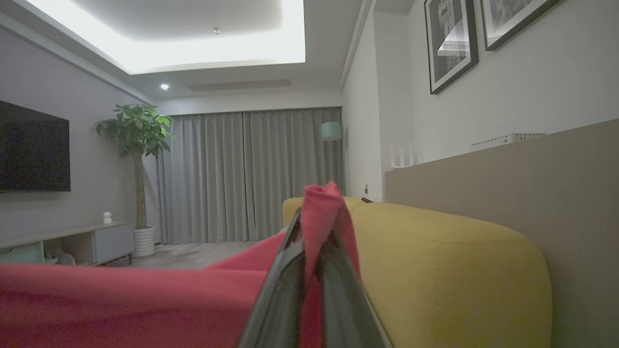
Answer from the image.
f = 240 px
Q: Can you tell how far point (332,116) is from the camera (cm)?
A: 374 cm
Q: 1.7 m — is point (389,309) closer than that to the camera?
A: yes
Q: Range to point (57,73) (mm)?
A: 2186 mm
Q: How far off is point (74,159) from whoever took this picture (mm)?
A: 2349 mm
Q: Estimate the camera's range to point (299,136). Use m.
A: 3.73 m
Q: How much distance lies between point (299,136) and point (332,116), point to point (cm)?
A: 60 cm
